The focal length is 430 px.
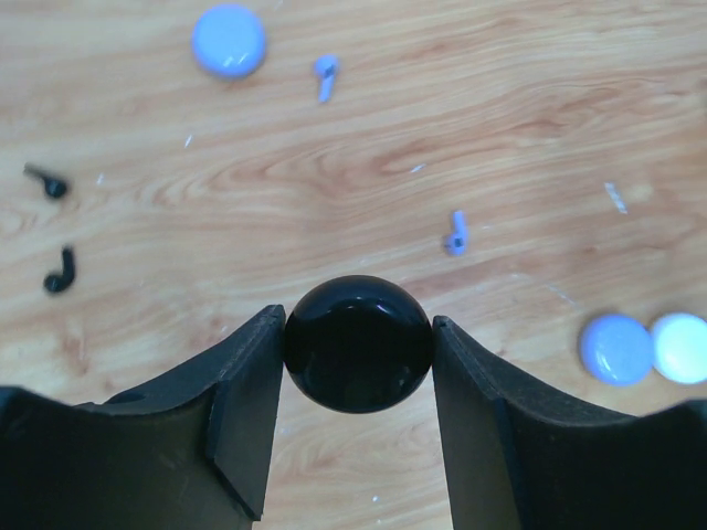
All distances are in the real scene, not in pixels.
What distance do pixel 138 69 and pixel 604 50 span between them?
14.27 inches

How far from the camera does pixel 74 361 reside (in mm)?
277

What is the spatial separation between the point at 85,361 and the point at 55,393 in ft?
0.09

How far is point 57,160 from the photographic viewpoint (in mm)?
293

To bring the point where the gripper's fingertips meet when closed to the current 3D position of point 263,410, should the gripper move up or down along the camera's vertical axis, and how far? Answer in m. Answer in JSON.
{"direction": "down", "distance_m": 0.019}

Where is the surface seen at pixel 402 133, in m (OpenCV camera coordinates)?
(0.031, -0.101, 0.320)

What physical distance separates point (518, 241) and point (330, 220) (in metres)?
0.14

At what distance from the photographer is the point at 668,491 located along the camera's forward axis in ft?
0.13

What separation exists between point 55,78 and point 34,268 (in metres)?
0.14

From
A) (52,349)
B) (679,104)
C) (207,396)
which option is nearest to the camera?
(207,396)

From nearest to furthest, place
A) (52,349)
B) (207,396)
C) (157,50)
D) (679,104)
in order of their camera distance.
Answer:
1. (207,396)
2. (52,349)
3. (157,50)
4. (679,104)

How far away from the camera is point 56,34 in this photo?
12.02 inches

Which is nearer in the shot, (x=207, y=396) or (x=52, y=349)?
(x=207, y=396)

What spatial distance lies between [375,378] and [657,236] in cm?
30.4

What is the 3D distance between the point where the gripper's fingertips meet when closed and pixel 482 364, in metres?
0.06

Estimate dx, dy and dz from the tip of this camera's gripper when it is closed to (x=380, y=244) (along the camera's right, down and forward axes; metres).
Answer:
(0.015, -0.036, 0.158)

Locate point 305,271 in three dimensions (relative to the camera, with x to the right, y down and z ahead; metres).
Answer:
(-0.038, 0.001, 0.300)

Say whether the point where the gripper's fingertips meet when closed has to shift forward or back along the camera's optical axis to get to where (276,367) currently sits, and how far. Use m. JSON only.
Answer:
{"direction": "back", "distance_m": 0.020}

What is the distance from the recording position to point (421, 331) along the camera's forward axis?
13.2cm

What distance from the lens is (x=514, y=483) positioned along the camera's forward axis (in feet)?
0.22

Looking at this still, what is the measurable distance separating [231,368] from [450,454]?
64 millimetres

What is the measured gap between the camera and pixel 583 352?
0.30 meters

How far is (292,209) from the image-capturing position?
30.5 centimetres

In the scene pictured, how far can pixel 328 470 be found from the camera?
284mm

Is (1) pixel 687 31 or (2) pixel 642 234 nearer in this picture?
(2) pixel 642 234

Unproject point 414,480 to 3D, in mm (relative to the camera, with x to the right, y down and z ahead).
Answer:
(37, 142, 288)

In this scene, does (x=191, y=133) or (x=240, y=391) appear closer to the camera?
(x=240, y=391)
